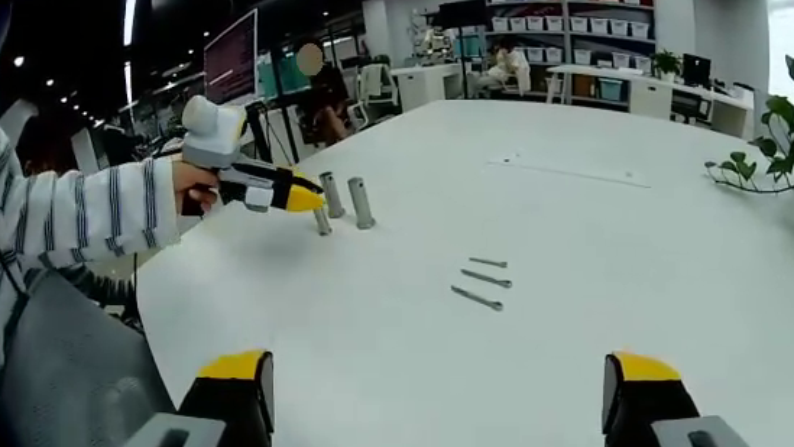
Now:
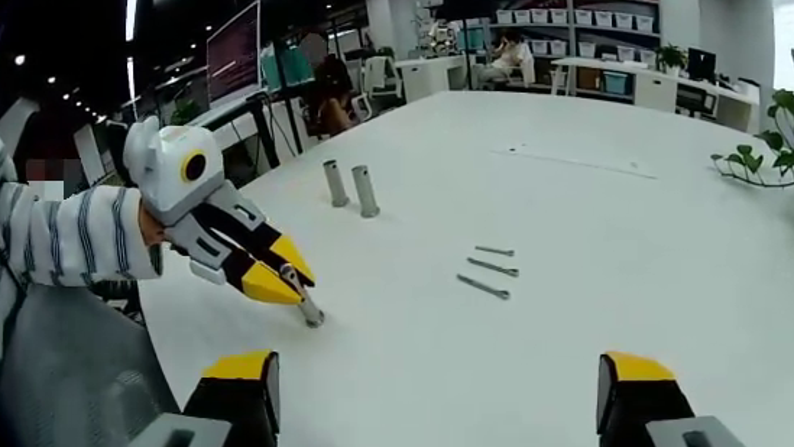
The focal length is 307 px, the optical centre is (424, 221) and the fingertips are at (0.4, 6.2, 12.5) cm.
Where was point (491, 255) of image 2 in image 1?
[484, 267]
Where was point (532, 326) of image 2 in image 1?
[526, 336]
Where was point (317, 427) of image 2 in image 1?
[312, 432]
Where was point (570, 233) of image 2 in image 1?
[563, 243]
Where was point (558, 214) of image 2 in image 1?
[552, 225]
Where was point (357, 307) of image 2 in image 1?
[353, 318]
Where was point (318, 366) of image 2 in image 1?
[313, 373]
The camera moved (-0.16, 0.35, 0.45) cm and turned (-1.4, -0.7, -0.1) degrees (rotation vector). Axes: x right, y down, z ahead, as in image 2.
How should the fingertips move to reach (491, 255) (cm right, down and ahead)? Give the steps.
Match in image 1: (484, 267)
Lens distortion: small
Corrected for the turn = (484, 267) rotated by (1.4, 0.7, 0.1) degrees = (488, 260)
Parallax in y = 260 - 255 = 5 px, too small to triangulate
Estimated depth ≈ 29.4 cm
Right of the camera ≈ 6.6 cm
Down from the camera ≈ 3.3 cm
Offset = (right, down, depth) - fingertips = (6.6, 3.3, 29.4) - (0.4, 6.2, 12.5) = (6.2, -2.9, 16.9) cm
Would the fingertips close on that exact spot? no
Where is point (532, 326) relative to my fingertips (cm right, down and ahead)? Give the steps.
Match in image 1: (526, 336)
Lens distortion: small
Corrected for the turn = (526, 336) rotated by (1.4, 0.7, 0.1) degrees = (529, 328)
Parallax in x = 529 - 532 = -3 px, too small to triangulate
Estimated depth ≈ 21.6 cm
Right of the camera ≈ 8.4 cm
Down from the camera ≈ 8.0 cm
Offset = (right, down, depth) - fingertips = (8.4, 8.0, 21.6) - (0.4, 6.2, 12.5) = (8.0, 1.8, 9.1) cm
Would the fingertips close on that exact spot? no
